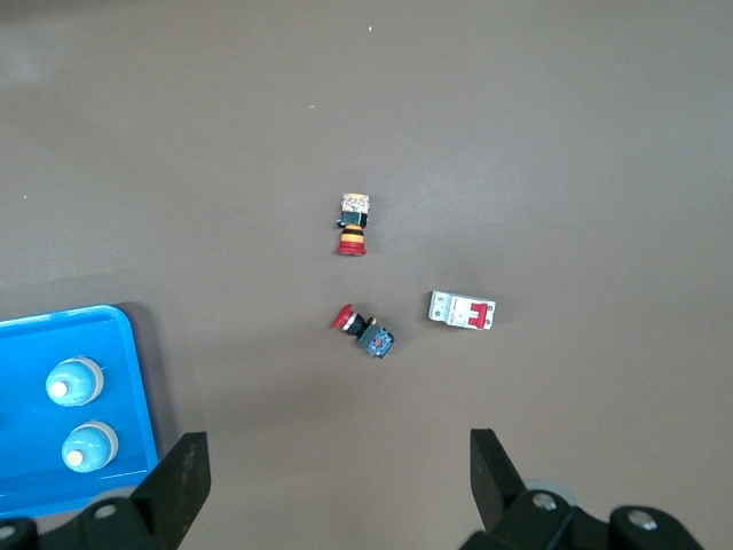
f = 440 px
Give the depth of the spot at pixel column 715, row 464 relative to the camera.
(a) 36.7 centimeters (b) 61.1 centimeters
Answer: (b) 61.1 centimeters
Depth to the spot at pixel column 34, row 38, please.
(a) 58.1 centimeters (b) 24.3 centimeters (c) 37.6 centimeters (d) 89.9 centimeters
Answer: (a) 58.1 centimeters
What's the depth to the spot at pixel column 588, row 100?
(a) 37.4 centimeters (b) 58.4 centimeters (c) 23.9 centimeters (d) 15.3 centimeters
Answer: (b) 58.4 centimeters
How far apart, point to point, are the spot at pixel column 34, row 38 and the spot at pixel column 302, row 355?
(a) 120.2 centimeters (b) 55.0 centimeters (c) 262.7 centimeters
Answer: (b) 55.0 centimeters
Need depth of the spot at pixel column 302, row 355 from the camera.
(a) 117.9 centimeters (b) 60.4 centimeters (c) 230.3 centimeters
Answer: (b) 60.4 centimeters
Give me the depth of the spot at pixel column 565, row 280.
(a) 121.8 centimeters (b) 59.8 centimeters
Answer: (b) 59.8 centimeters
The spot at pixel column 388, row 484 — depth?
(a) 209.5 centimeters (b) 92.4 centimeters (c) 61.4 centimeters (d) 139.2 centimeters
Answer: (c) 61.4 centimeters
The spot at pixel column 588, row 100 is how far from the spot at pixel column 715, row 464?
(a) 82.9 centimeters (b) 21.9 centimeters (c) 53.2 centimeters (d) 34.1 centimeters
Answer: (c) 53.2 centimeters
